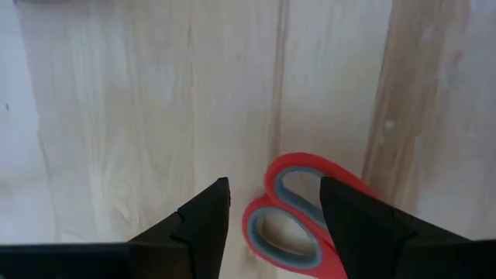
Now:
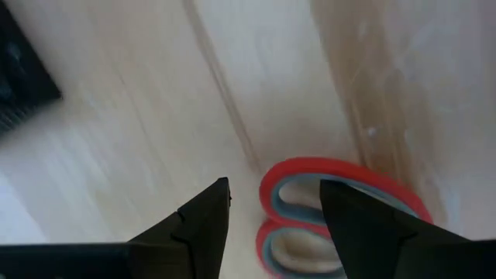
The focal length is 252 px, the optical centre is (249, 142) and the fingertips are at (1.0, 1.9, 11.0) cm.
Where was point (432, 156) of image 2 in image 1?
[429, 166]
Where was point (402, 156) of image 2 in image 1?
[404, 157]
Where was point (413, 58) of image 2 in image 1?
[456, 76]
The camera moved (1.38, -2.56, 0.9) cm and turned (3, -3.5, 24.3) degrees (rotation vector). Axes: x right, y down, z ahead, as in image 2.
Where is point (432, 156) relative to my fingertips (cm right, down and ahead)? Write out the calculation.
Same point in image 1: (429, 166)
Lens distortion: small
Corrected for the turn = (429, 166) rotated by (-3, 3.5, -24.3) degrees = (449, 97)
Parallax in y = 97 - 156 = -59 px
Pixels from centre = 97 - 142 = -45 px
Depth = (focal length * move down - pixels from centre * move ahead) / parallax = (252 * (-2.56) - (-45) * 0.9) / (-59) = (-645.12 - (-40.5)) / (-59) = -604.62 / (-59) = 10.2 cm
Right of the camera = (x - centre x) * depth / focal length = (432 - 249) * 10.2 / 252 = 7.4 cm
Down from the camera = (y - centre y) * depth / focal length = (156 - 142) * 10.2 / 252 = 0.6 cm
Offset = (right, down, depth) - fingertips = (7.4, 0.6, 10.2) - (1.0, 1.9, 11.0) = (6.4, -1.3, -0.8) cm
Between the fingers? no
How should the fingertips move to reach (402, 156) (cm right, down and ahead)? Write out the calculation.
Same point in image 1: (404, 157)
Lens distortion: small
Corrected for the turn = (404, 157) rotated by (-3, 3.5, -24.3) degrees = (420, 100)
Parallax in y = 100 - 156 = -56 px
Pixels from centre = 100 - 142 = -42 px
Depth = (focal length * move down - pixels from centre * move ahead) / parallax = (252 * (-2.56) - (-42) * 0.9) / (-56) = (-645.12 - (-37.8)) / (-56) = -607.32 / (-56) = 10.8 cm
Right of the camera = (x - centre x) * depth / focal length = (402 - 249) * 10.8 / 252 = 6.6 cm
Down from the camera = (y - centre y) * depth / focal length = (156 - 142) * 10.8 / 252 = 0.6 cm
Offset = (right, down, depth) - fingertips = (6.6, 0.6, 10.8) - (1.0, 1.9, 11.0) = (5.6, -1.3, -0.2) cm
Between the fingers? no
